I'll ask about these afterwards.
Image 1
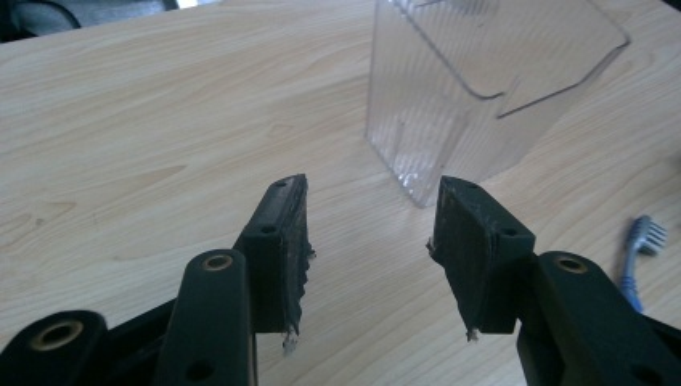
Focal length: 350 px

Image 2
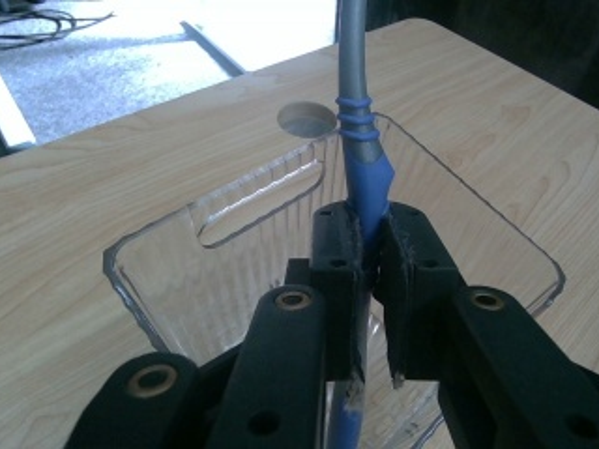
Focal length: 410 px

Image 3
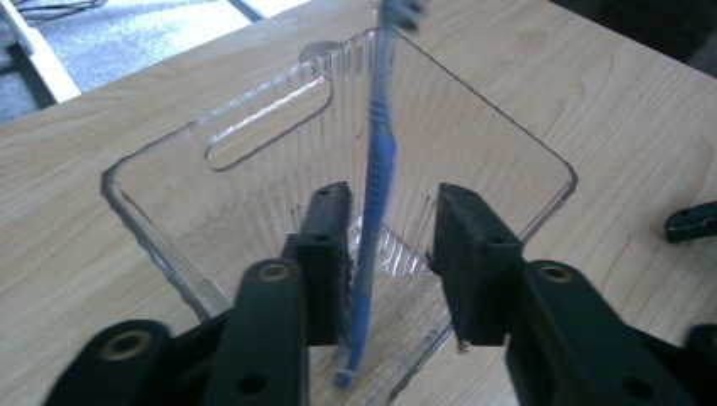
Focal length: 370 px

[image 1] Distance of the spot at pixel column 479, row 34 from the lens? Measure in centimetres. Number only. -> 24.8
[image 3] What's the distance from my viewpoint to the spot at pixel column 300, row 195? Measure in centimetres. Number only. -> 16.5
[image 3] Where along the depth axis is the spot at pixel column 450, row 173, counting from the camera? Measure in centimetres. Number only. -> 15.4
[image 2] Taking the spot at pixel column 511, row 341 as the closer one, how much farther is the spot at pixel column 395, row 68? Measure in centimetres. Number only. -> 33.7
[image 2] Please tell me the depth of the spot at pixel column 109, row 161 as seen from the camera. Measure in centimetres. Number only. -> 29.1
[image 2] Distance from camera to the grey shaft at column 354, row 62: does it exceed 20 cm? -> nope
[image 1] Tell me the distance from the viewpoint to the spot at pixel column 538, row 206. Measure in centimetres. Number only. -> 24.4
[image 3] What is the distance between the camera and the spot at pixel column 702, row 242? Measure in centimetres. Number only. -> 22.5
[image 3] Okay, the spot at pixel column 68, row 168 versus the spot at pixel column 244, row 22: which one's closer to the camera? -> spot at pixel column 68, row 168
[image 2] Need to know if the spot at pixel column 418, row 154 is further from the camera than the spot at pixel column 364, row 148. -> yep
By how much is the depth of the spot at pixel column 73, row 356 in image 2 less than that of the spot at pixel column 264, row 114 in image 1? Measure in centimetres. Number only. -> 7.0
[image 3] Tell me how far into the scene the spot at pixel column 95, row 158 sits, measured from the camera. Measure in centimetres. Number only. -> 23.8
